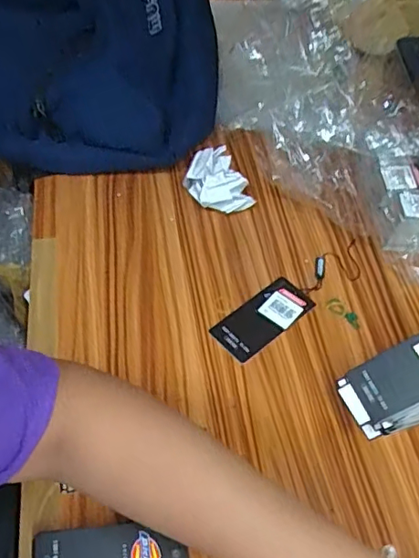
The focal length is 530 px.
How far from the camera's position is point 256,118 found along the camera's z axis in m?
0.681

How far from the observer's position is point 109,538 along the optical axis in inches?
14.31

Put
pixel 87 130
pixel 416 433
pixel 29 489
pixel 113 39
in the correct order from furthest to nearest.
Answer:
pixel 113 39, pixel 87 130, pixel 416 433, pixel 29 489

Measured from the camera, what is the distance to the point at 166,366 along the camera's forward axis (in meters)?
0.503

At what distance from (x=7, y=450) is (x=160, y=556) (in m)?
0.170

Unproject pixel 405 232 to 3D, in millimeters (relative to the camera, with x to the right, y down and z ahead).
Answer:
(210, -48, 603)

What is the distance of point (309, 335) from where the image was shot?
1.759ft

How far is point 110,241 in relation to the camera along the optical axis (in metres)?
0.568

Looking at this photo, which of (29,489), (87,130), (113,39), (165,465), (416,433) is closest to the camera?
(165,465)

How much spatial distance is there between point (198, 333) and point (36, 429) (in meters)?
0.273

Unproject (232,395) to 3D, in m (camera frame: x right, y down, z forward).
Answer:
(0.021, 0.108, 0.487)

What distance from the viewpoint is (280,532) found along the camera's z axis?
26.0 cm

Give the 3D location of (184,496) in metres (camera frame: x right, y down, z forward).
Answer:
(-0.013, 0.115, 0.270)

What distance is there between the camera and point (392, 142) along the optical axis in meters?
0.620

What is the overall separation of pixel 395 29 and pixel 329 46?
0.507 ft

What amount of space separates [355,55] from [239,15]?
0.251 m

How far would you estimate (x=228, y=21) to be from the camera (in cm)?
86.4

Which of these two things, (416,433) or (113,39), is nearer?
(416,433)

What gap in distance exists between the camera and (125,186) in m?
0.632

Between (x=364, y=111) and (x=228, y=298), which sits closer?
(x=228, y=298)

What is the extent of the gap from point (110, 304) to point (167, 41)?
1.211 feet

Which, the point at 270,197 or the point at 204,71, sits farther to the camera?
the point at 204,71

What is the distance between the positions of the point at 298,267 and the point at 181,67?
31.7 cm
